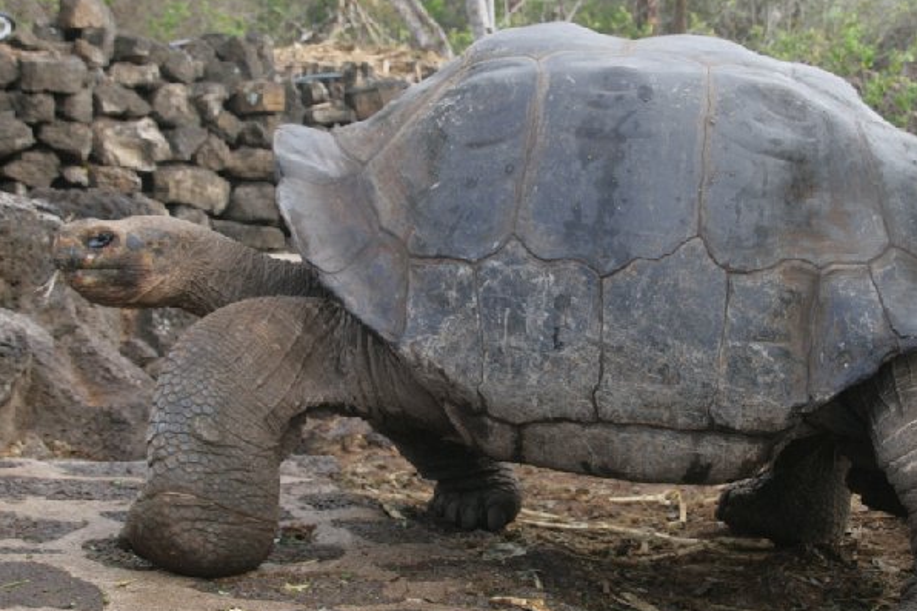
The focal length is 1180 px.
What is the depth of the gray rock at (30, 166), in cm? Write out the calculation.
Endpoints: (1, 168), (60, 168)
True size: about 36.3 cm
Apparent size = 60 - 1 = 59 px
Distance from the camera = focal length * true size / apparent size = 1180 * 36.3 / 59 = 726.0 cm
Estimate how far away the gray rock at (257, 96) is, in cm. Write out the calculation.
Endpoints: (228, 100), (286, 97)
True size: about 41.3 cm
Apparent size = sqrt((286 - 228)^2 + (100 - 97)^2) = 58 px
Distance from the camera = focal length * true size / apparent size = 1180 * 41.3 / 58 = 840.2 cm
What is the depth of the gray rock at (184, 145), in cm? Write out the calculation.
Endpoints: (165, 134), (208, 134)
True size: about 29.4 cm
Apparent size = 208 - 165 = 43 px
Distance from the camera = focal length * true size / apparent size = 1180 * 29.4 / 43 = 806.8 cm
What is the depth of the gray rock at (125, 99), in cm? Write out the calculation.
Endpoints: (93, 96), (150, 106)
True size: about 37.5 cm
Apparent size = sqrt((150 - 93)^2 + (106 - 96)^2) = 58 px
Distance from the camera = focal length * true size / apparent size = 1180 * 37.5 / 58 = 762.9 cm
